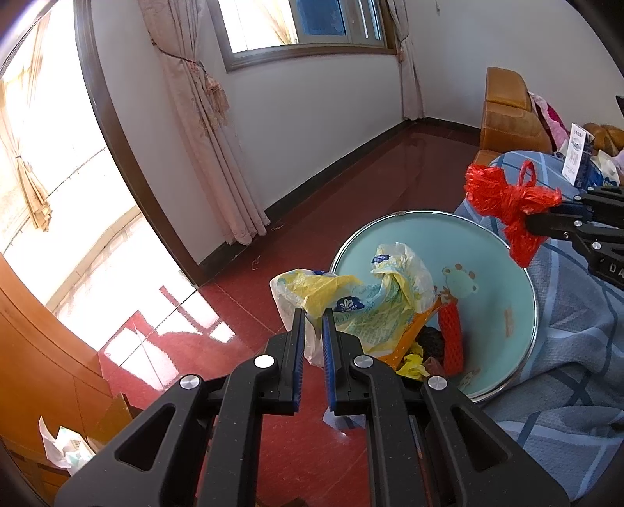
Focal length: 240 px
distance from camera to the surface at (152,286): 1.189 meters
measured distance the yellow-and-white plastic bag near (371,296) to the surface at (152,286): 1.446 meters
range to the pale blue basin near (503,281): 0.214 meters
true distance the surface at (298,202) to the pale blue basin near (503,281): 1.311 meters
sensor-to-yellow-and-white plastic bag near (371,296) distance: 0.137 meters
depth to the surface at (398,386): 0.063 meters
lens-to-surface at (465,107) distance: 1.768 meters
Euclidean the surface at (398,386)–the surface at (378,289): 0.082 meters
